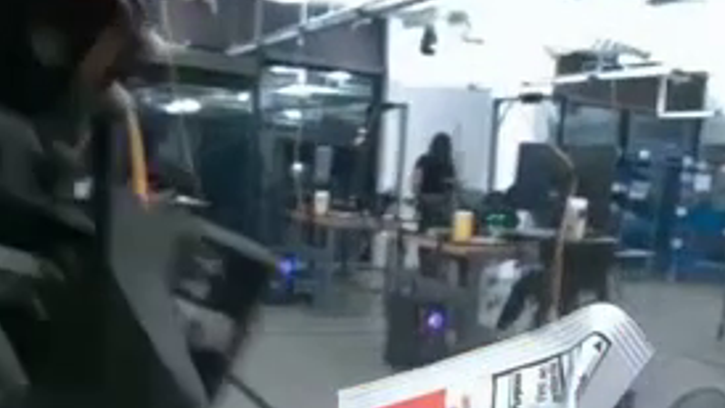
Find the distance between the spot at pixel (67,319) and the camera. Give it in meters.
0.21
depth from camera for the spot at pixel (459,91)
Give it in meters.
5.47
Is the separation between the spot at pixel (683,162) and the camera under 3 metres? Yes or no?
no
